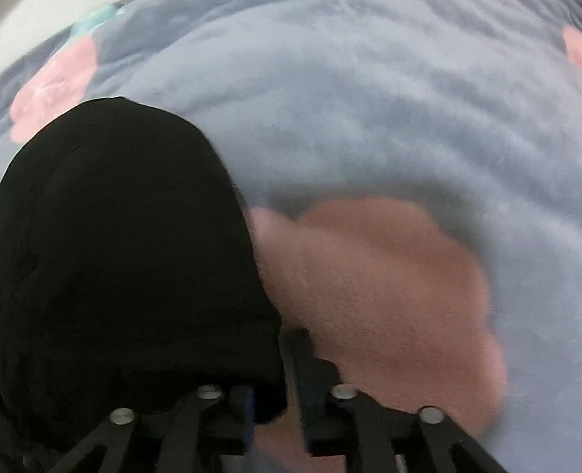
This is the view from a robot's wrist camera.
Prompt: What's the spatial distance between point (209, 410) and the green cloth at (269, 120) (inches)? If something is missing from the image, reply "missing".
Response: missing

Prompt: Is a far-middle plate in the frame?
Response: no

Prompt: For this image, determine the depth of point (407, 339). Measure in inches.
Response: 3.9

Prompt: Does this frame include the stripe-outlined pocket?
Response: no

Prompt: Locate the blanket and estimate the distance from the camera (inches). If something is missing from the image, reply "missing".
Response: (420, 114), 5.2 in

